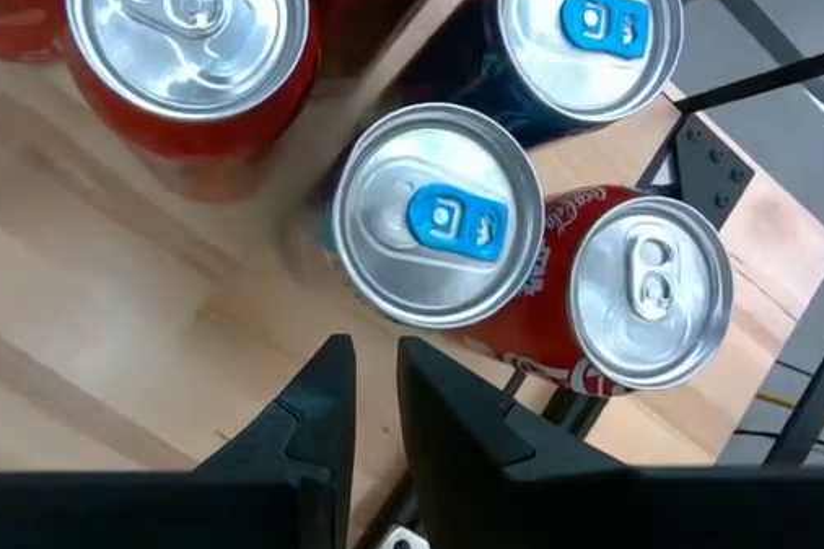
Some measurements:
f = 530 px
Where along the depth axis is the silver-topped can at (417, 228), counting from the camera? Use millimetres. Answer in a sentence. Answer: In camera coordinates, the silver-topped can at (417, 228) has a depth of 118 millimetres.
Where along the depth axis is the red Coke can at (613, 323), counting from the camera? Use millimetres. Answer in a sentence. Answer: In camera coordinates, the red Coke can at (613, 323) has a depth of 144 millimetres.
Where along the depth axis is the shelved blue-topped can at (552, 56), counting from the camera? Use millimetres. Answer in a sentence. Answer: In camera coordinates, the shelved blue-topped can at (552, 56) has a depth of 127 millimetres.
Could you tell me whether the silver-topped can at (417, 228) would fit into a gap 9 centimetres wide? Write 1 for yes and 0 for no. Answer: 1
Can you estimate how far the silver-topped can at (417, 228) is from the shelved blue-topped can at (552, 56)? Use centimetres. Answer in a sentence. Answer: As the crow flies, the shelved blue-topped can at (552, 56) to the silver-topped can at (417, 228) is 6 centimetres.
